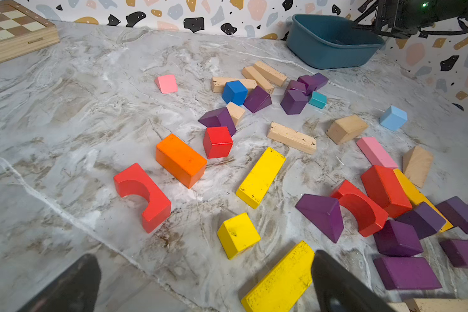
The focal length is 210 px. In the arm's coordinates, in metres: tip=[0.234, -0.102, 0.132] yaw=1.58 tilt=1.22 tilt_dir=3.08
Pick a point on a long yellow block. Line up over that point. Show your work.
Long yellow block: pixel (273, 296)
Going straight down, the gripper lands at: (178, 304)
Gap right in the picture ≈ 0.081 m
Gap up in the picture ≈ 0.005 m
Picture right, in the arm's axes = (cos(yaw), sin(yaw)) = (cos(1.58), sin(1.58)) = (-0.009, 1.000)
Picture up, in the arm's axes = (-sin(yaw), cos(yaw)) = (-1.000, -0.009)
Move = gap right × picture right + gap up × picture up = 0.081 × (-0.009, 1.000) + 0.005 × (-1.000, -0.009) = (-0.006, 0.081) m
Goal = tip + move = (0.234, -0.102) + (-0.006, 0.081) = (0.228, -0.021) m
Length of the move = √((-0.006)² + 0.081²) = 0.081 m
Lined up before moving (within 0.02 m)? 0.081 ≥ 0.02, so no
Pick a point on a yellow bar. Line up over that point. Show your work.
Yellow bar: pixel (416, 197)
Going straight down, the gripper lands at: (178, 304)
Gap right in the picture ≈ 0.322 m
Gap up in the picture ≈ 0.120 m
Picture right, in the arm's axes = (cos(yaw), sin(yaw)) = (cos(1.58), sin(1.58)) = (-0.009, 1.000)
Picture up, in the arm's axes = (-sin(yaw), cos(yaw)) = (-1.000, -0.009)
Move = gap right × picture right + gap up × picture up = 0.322 × (-0.009, 1.000) + 0.120 × (-1.000, -0.009) = (-0.123, 0.321) m
Goal = tip + move = (0.234, -0.102) + (-0.123, 0.321) = (0.111, 0.219) m
Length of the move = √((-0.123)² + 0.321²) = 0.344 m
Lined up before moving (within 0.02 m)? 0.344 ≥ 0.02, so no
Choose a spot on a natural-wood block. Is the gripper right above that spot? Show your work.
Natural-wood block: pixel (294, 139)
Going straight down, the gripper lands at: (178, 304)
Gap right in the picture ≈ 0.159 m
Gap up in the picture ≈ 0.195 m
Picture right, in the arm's axes = (cos(yaw), sin(yaw)) = (cos(1.58), sin(1.58)) = (-0.009, 1.000)
Picture up, in the arm's axes = (-sin(yaw), cos(yaw)) = (-1.000, -0.009)
Move = gap right × picture right + gap up × picture up = 0.159 × (-0.009, 1.000) + 0.195 × (-1.000, -0.009) = (-0.196, 0.157) m
Goal = tip + move = (0.234, -0.102) + (-0.196, 0.157) = (0.038, 0.055) m
Length of the move = √((-0.196)² + 0.157²) = 0.251 m
Lined up (within 0.02 m)? 0.251 ≥ 0.02, so no
